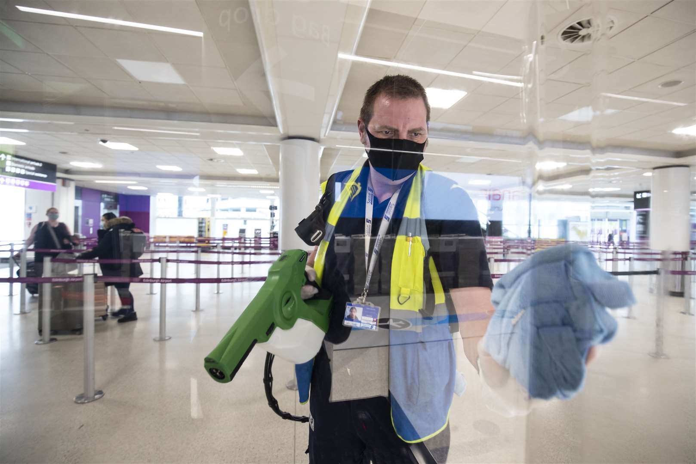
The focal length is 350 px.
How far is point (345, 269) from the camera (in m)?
0.92
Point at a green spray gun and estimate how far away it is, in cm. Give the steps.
Location: (275, 321)
Edges: (216, 379), (313, 283)
Span in pixels = sqrt((313 - 216)^2 + (379 - 283)^2) = 136 px
Physical span ≈ 29.7 cm
Distance = focal length * physical span / span in pixels = 350 * 29.7 / 136 = 76.4 cm
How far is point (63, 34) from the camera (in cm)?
225.5
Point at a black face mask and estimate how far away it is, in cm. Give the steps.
Location: (395, 156)
Edges: (364, 149), (422, 160)
Span in pixels = sqrt((422 - 364)^2 + (160 - 149)^2) = 59 px
Physical span ≈ 14.6 cm
Distance = focal length * physical span / span in pixels = 350 * 14.6 / 59 = 86.6 cm
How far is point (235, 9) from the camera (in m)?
2.57
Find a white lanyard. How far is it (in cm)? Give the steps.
Location: (369, 233)
Edges: (363, 303), (370, 180)
Span in pixels = sqrt((370 - 363)^2 + (303 - 180)^2) = 123 px
Physical span ≈ 32.1 cm
Distance = focal length * physical span / span in pixels = 350 * 32.1 / 123 = 91.3 cm
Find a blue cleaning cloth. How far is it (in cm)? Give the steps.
Location: (552, 319)
Edges: (521, 383), (589, 250)
Span in pixels = sqrt((589 - 521)^2 + (383 - 250)^2) = 149 px
Physical span ≈ 23.0 cm
Distance = focal length * physical span / span in pixels = 350 * 23.0 / 149 = 54.0 cm
